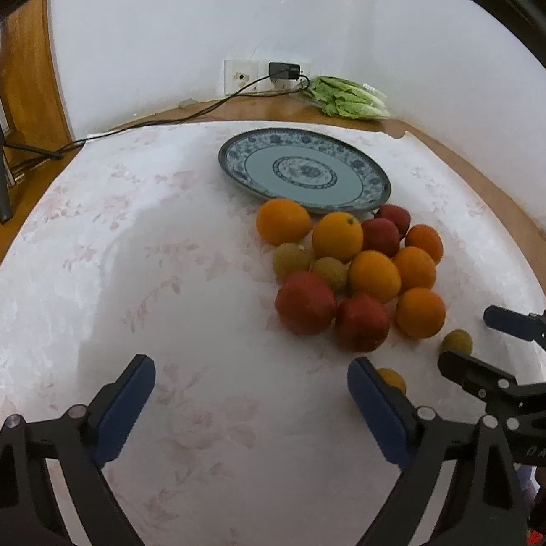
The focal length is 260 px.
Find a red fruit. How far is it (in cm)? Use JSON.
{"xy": [305, 302], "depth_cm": 12.4}
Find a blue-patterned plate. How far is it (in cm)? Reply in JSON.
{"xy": [319, 171], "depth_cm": 24.5}
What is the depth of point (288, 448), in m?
0.106
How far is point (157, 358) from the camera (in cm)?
13.0
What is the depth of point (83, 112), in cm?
30.3
